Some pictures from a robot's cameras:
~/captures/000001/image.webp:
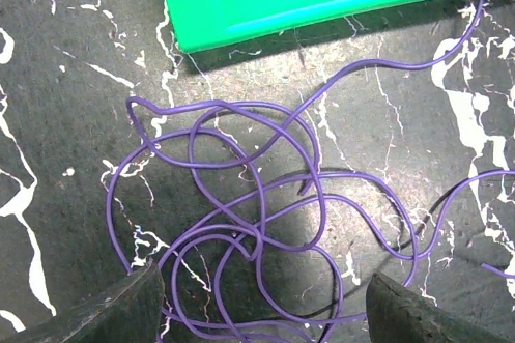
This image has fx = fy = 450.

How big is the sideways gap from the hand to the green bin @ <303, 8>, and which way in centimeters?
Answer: right 1.4
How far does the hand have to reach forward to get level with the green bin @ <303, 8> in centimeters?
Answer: 6.4
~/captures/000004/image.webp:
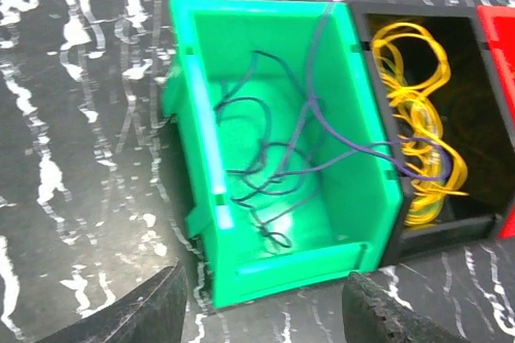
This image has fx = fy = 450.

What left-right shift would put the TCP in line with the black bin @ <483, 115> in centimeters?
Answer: right 17.2
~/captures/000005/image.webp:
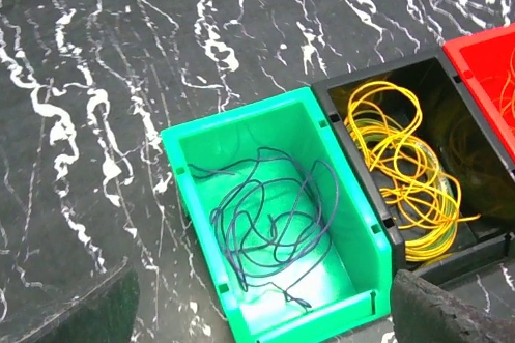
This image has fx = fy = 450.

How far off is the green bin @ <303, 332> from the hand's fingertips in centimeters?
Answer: 18.3
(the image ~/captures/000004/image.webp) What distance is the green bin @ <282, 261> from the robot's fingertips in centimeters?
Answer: 13.2
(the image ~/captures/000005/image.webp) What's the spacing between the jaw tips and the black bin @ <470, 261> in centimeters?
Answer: 25.6
